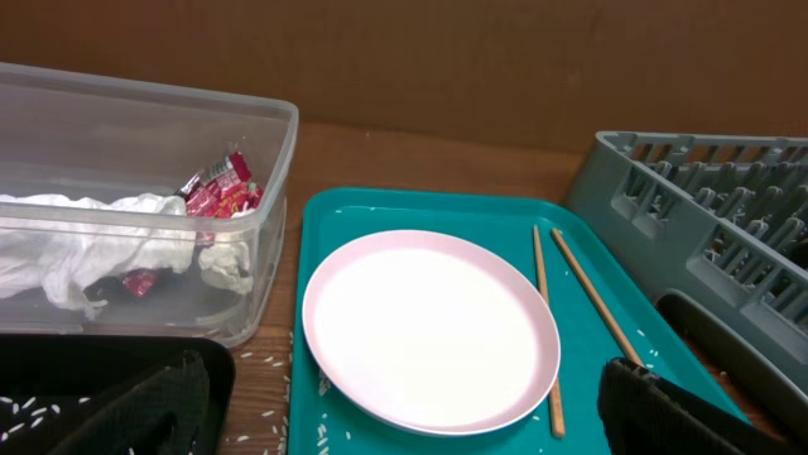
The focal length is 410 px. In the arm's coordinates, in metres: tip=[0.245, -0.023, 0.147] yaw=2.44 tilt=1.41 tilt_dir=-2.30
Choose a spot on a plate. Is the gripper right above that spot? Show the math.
Plate: pixel (431, 330)
Spot straight below the gripper: below the picture
Error right in the picture ~ 0.049 m
Error up in the picture ~ 0.148 m
Picture right, in the arm's axes = (cos(yaw), sin(yaw)) = (cos(2.44), sin(2.44)) = (-0.764, 0.645)
Picture up, in the arm's axes = (-sin(yaw), cos(yaw)) = (-0.645, -0.764)
Move = error right * picture right + error up * picture up = 0.049 * (-0.764, 0.645) + 0.148 * (-0.645, -0.764) = (-0.133, -0.081) m
New position = tip + move = (0.245, -0.023) + (-0.133, -0.081) = (0.112, -0.104) m
Length of the move = sqrt((-0.133)**2 + (-0.081)**2) = 0.156 m
Lined up (within 0.02 m)? 0.156 >= 0.02, so no
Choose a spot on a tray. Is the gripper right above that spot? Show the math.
Tray: pixel (349, 212)
Spot straight below the gripper: below the picture
Error right in the picture ~ -0.030 m
Error up in the picture ~ 0.291 m
Picture right, in the arm's axes = (cos(yaw), sin(yaw)) = (cos(2.44), sin(2.44)) = (-0.764, 0.645)
Picture up, in the arm's axes = (-sin(yaw), cos(yaw)) = (-0.645, -0.764)
Move = error right * picture right + error up * picture up = -0.030 * (-0.764, 0.645) + 0.291 * (-0.645, -0.764) = (-0.165, -0.242) m
New position = tip + move = (0.245, -0.023) + (-0.165, -0.242) = (0.080, -0.265) m
Length of the move = sqrt((-0.165)**2 + (-0.242)**2) = 0.293 m
Lined up (within 0.02 m)? 0.293 >= 0.02, so no
